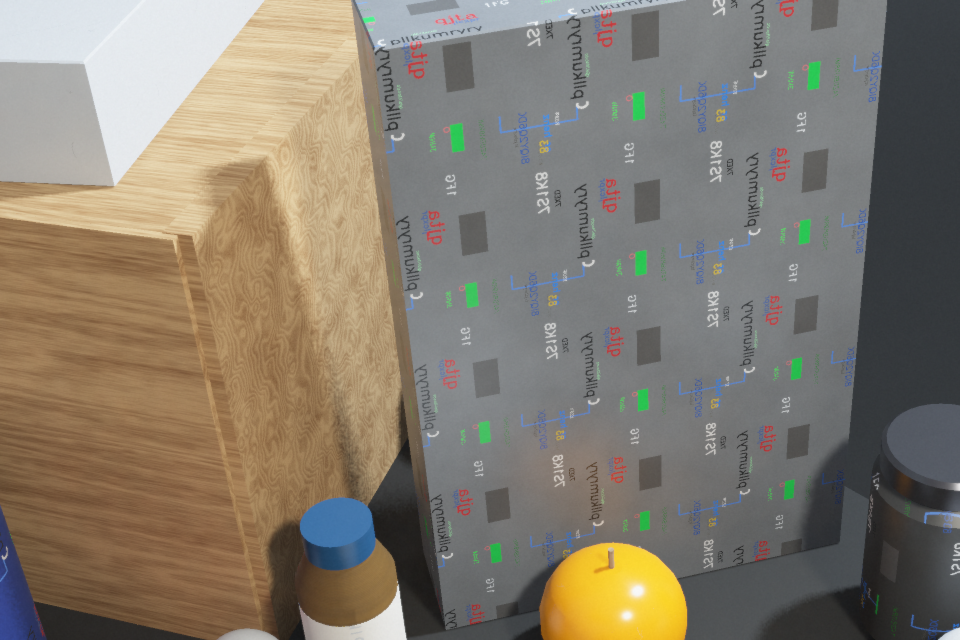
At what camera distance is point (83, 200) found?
0.586 meters

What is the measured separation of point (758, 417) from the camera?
0.657m

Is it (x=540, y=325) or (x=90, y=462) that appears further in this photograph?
(x=90, y=462)

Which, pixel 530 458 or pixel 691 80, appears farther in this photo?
pixel 530 458

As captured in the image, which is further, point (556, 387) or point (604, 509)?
point (604, 509)

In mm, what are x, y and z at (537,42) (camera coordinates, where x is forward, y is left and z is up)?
(533, -21, 100)

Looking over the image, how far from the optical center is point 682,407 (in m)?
0.644

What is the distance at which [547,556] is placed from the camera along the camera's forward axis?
0.675m

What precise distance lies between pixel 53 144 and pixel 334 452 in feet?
0.683

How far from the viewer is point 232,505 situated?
2.072 feet

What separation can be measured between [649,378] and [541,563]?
10.7 centimetres

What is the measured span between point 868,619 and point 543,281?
0.716 ft

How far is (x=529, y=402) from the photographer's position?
0.623 meters

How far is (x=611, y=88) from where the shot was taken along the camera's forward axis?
0.550 m

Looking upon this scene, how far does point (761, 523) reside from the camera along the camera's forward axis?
69.4 centimetres

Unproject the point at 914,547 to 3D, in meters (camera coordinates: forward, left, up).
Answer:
(0.609, -0.179, -0.094)

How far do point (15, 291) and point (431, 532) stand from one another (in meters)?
0.207
